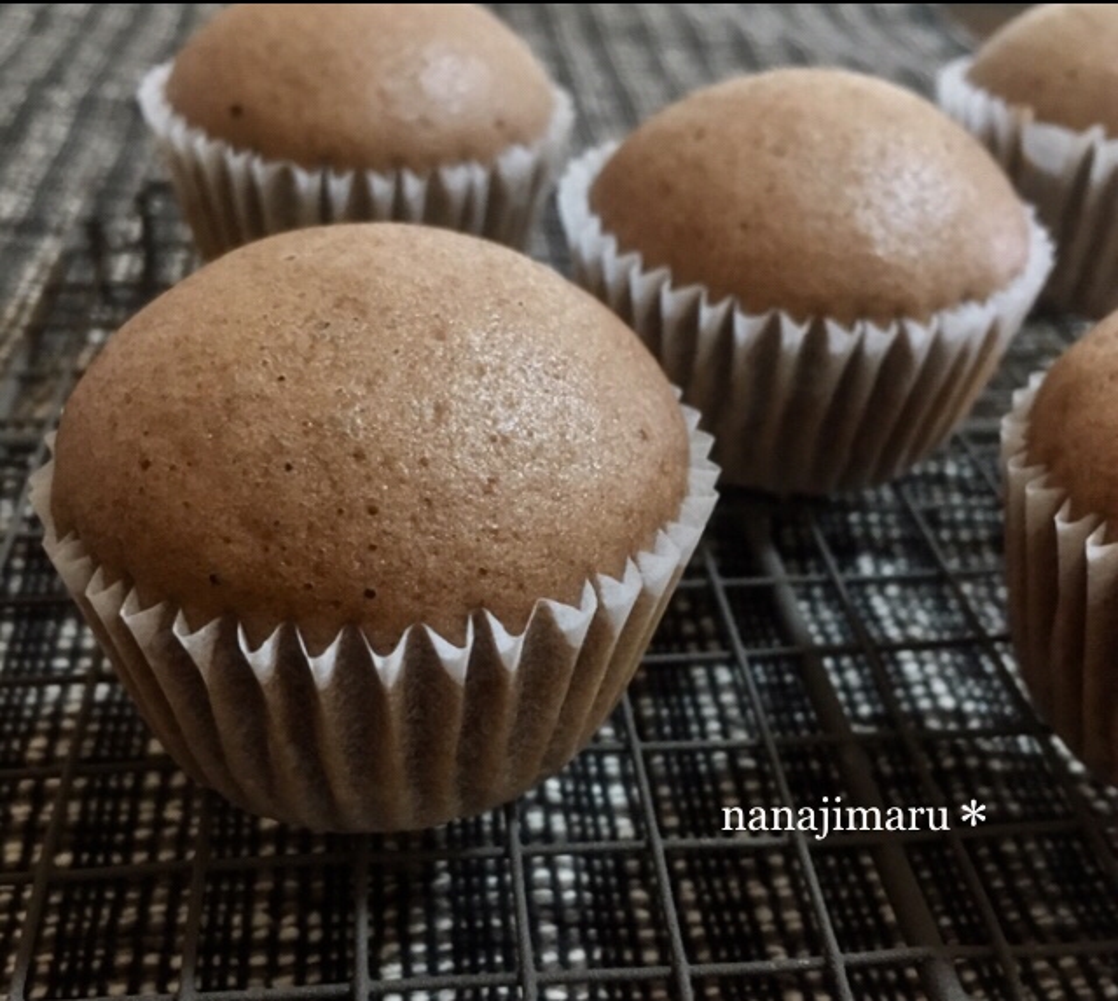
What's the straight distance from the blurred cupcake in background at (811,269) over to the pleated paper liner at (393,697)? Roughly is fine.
I get 88 millimetres.
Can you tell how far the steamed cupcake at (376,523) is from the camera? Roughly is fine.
178 millimetres from the camera.
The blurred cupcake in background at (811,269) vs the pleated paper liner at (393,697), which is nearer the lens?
The pleated paper liner sits closer.
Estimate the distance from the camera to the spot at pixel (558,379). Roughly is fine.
The camera is 191 millimetres from the spot at pixel (558,379).
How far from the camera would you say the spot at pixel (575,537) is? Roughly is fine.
Roughly 185 millimetres.
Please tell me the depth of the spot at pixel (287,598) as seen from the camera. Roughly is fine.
I'd say 176 millimetres.
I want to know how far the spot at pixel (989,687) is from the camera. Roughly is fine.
I'd estimate 234 millimetres.
